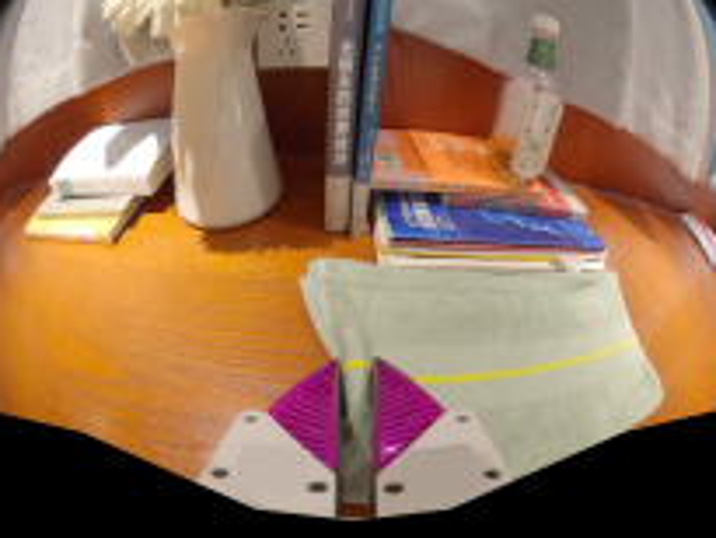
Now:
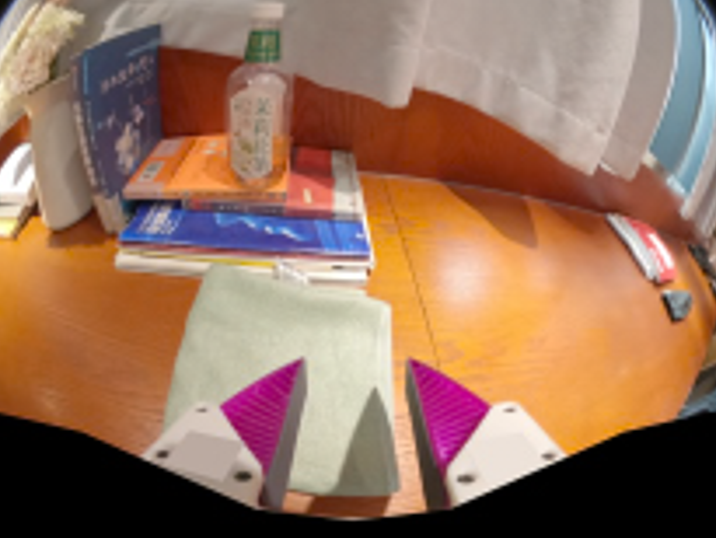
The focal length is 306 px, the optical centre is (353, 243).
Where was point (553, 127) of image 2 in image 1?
[675, 146]
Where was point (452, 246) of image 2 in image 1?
[624, 241]
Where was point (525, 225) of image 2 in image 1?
[646, 224]
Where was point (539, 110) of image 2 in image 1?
[665, 133]
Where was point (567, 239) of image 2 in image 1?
[668, 235]
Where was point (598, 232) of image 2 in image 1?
[678, 229]
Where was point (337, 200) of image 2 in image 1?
[568, 202]
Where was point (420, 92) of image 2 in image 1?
[587, 111]
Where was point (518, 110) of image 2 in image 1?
[652, 132]
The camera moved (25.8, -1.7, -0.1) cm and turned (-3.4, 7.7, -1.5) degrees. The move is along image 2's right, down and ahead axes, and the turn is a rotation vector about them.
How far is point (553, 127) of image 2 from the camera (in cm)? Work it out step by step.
In image 1: (675, 146)
Lens distortion: too large to triangulate
Estimated depth ~ 30.7 cm
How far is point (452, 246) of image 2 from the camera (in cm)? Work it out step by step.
In image 1: (624, 241)
Lens distortion: too large to triangulate
Estimated depth ~ 40.1 cm
